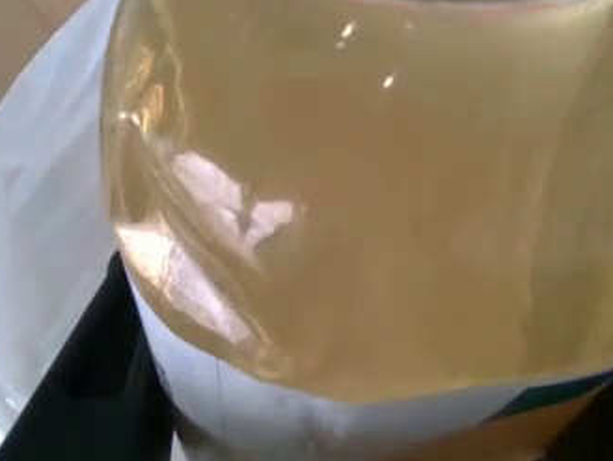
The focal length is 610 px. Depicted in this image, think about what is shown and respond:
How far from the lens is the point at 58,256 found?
0.363 m

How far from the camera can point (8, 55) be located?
65.8 cm

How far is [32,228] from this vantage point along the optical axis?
13.33 inches

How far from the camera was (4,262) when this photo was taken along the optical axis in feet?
1.071

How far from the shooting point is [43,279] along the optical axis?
35.8cm

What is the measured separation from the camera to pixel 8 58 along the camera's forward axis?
660 millimetres

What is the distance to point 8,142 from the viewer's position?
31.3cm

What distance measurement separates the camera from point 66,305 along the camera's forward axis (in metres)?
0.384
